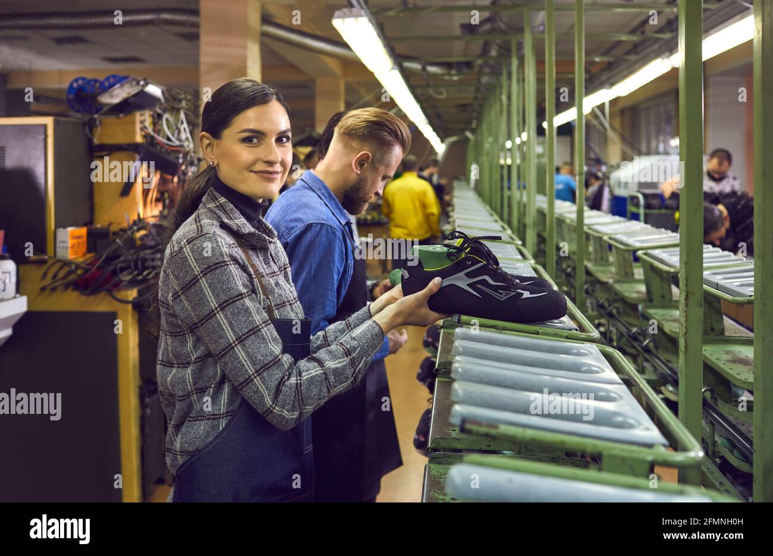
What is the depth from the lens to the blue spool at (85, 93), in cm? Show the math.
Edges: (82, 76), (82, 114)
Physical span across the view ≈ 21.5 cm
Span in pixels = 114 - 76 = 38 px
Focal length ≈ 680 px
Distance = focal length · physical span / span in pixels = 680 · 21.5 / 38 = 384.7 cm
